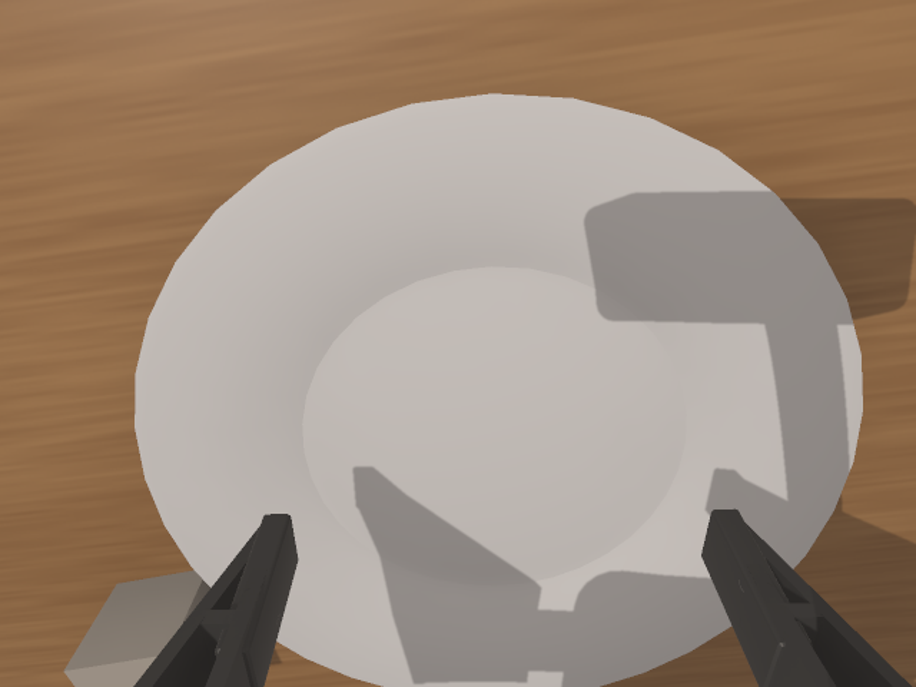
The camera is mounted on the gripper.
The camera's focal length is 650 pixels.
how far in front of the tool tip is the plate at (x=498, y=388), along the approach
1) 0.7 inches
2) 3.0 inches
3) 1.4 inches
4) 0.3 inches
3)
In the left-right direction, how far is the cube at (x=133, y=629) from the fingers?
1) right 4.2 inches
2) left 4.2 inches
2)
Alignment to the surface at (x=458, y=379), two components please: lateral and vertical.
1) left 0.4 inches; down 0.8 inches
2) left 0.4 inches; up 0.8 inches
2)
How far is the fingertip position from the surface at (x=295, y=427)?
1) 2.6 inches
2) 3.7 inches
1)
How far is the surface at (x=334, y=656) from the end effector fingertips?
1) 8.1 inches
2) 3.7 inches
2)
how far do I still have to push forward to be even with the cube at (x=133, y=629)
In inches, please.
0.7 inches
